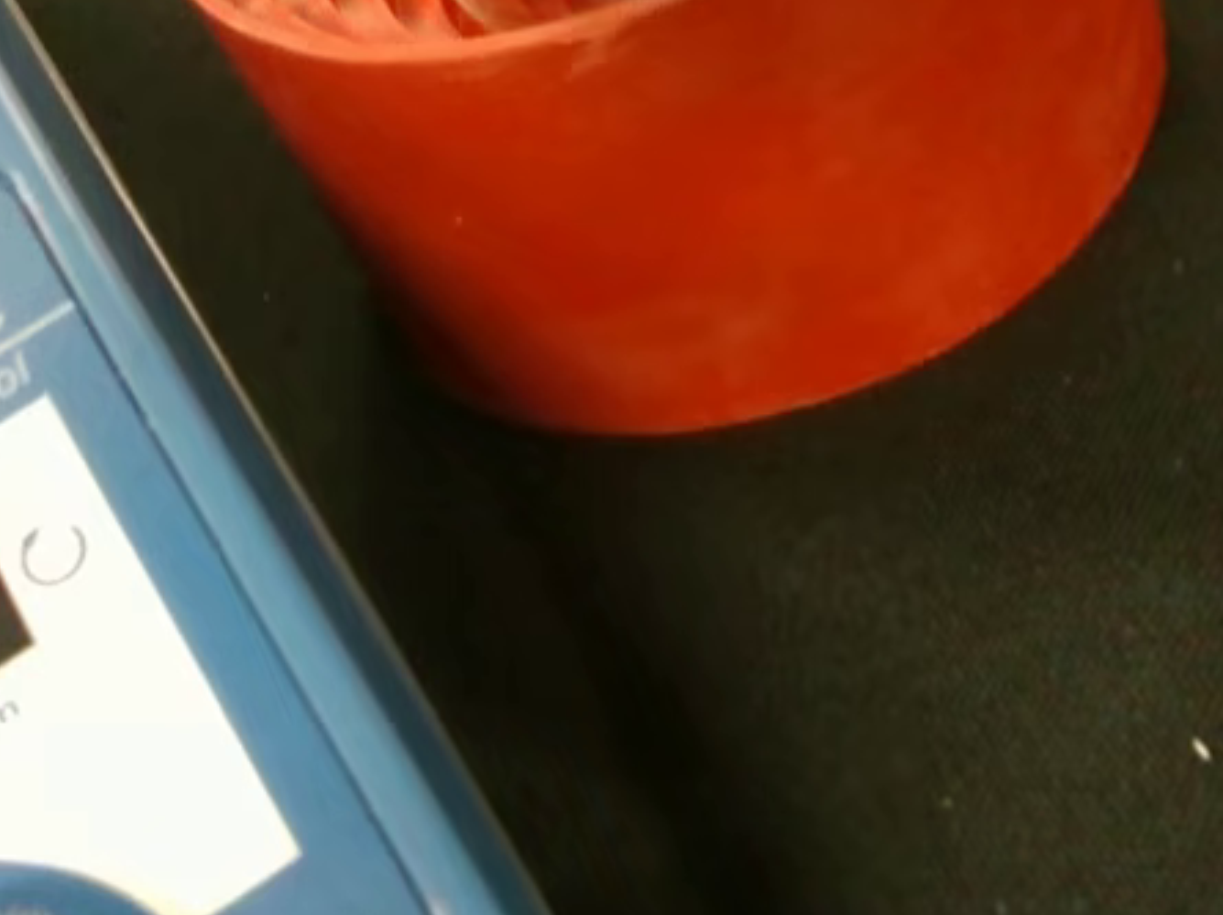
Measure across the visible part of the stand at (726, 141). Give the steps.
Real size ≈ 8.4 cm
Edge pixels: (295, 153), (1149, 130)
Size in pixels = √((1149 − 295)² + (153 − 130)²) = 854 px
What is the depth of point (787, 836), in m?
0.138
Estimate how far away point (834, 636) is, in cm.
14.8
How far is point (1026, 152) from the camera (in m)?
0.153
